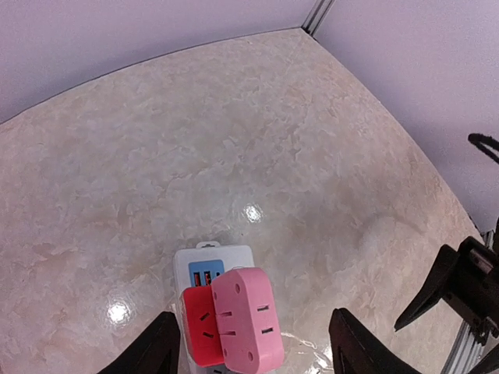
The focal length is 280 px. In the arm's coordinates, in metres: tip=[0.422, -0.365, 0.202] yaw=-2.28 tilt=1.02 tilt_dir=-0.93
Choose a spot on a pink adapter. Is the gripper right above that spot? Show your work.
Pink adapter: pixel (242, 291)
Going straight down, the gripper lands at: (209, 327)
Error right in the picture ~ 0.011 m
Error up in the picture ~ 0.020 m
Picture right, in the arm's axes = (cos(yaw), sin(yaw)) = (cos(-2.28), sin(-2.28)) = (-0.651, -0.759)
Picture up, in the arm's axes = (-sin(yaw), cos(yaw)) = (0.759, -0.651)
Move = error right * picture right + error up * picture up = 0.011 * (-0.651, -0.759) + 0.020 * (0.759, -0.651) = (0.008, -0.021) m
New position = tip + move = (0.422, -0.365) + (0.008, -0.021) = (0.430, -0.386) m
Distance to move = sqrt(0.008**2 + (-0.021)**2) = 0.022 m
Lined up (within 0.02 m)? 0.022 >= 0.02, so no
